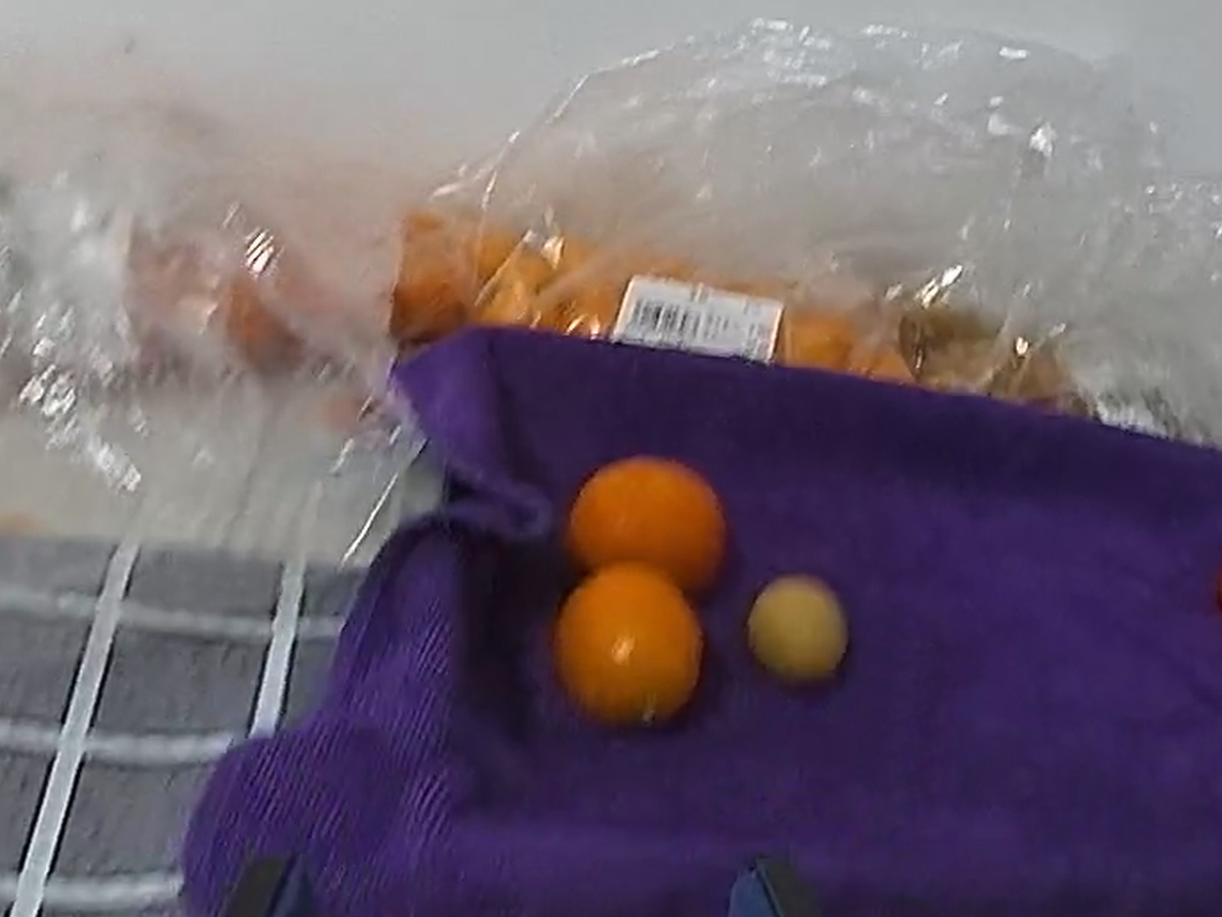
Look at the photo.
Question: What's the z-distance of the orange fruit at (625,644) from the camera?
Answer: around 23 centimeters

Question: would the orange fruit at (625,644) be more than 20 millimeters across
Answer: yes

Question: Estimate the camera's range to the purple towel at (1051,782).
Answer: around 24 centimeters

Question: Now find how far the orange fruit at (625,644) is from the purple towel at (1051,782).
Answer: around 11 centimeters

